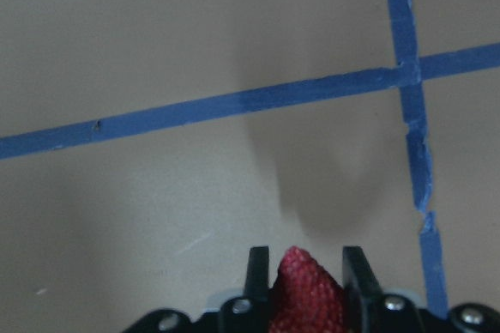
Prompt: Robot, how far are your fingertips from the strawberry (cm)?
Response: Approximately 2.5 cm

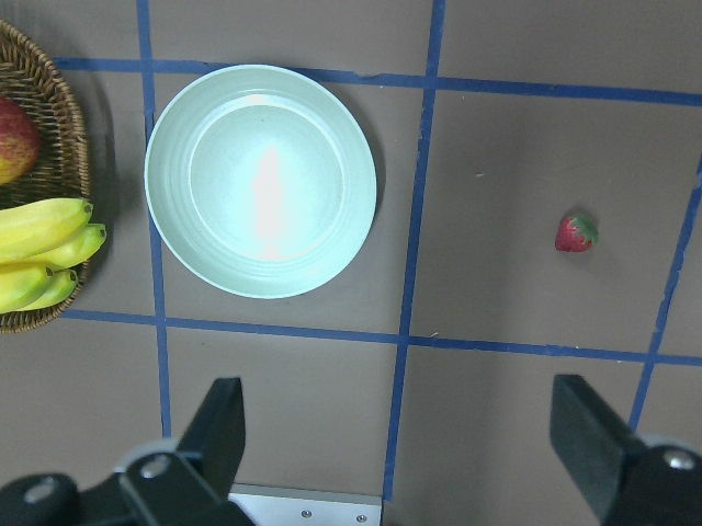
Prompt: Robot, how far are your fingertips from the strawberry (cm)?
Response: Approximately 31.9 cm

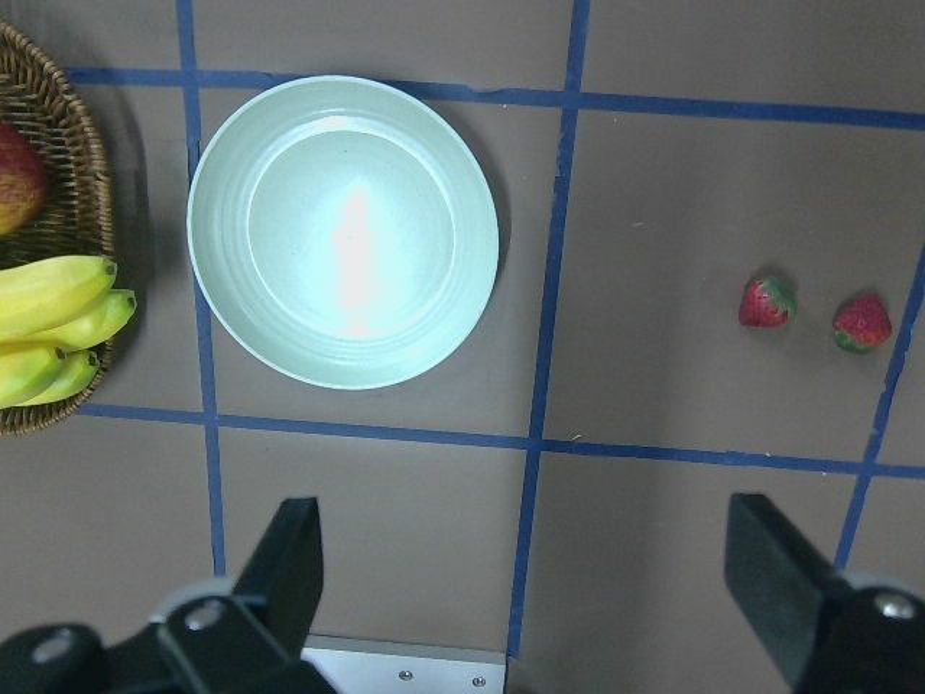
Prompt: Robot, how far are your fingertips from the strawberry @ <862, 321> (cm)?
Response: Approximately 35.4 cm

